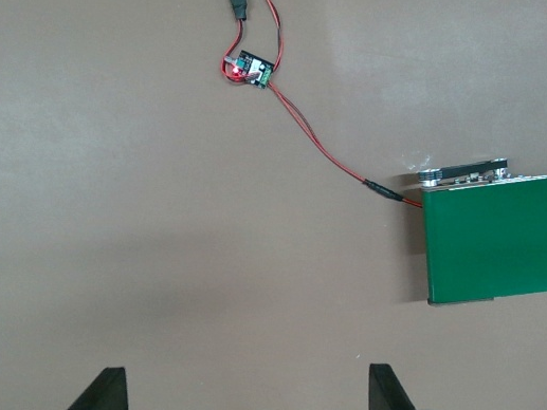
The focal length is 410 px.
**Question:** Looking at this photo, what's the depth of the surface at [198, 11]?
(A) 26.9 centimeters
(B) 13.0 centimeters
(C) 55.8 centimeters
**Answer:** C

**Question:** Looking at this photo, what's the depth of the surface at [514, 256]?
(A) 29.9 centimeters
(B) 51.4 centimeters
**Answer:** B

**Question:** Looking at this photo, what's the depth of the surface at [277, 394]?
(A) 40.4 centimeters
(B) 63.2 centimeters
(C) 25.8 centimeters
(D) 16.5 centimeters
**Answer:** B

